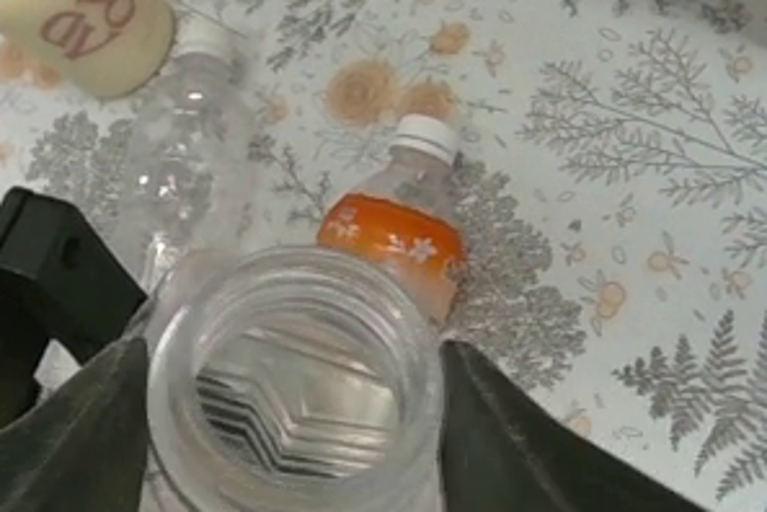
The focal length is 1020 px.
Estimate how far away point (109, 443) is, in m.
0.115
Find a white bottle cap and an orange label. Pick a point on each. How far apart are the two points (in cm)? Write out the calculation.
White bottle cap: at (419, 133), depth ≈ 46.7 cm
Orange label: at (373, 228), depth ≈ 44.3 cm
Gap across the image ≈ 5.0 cm
Depth gap = 46.7 - 44.3 = 2.4 cm
Total distance = sqrt(gap across the image^2 + depth gap^2) = sqrt(5.0^2 + 2.4^2) = 5.5 cm
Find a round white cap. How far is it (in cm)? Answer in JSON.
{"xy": [194, 34], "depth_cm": 61.6}
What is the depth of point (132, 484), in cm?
12.9
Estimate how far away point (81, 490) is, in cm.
10.0
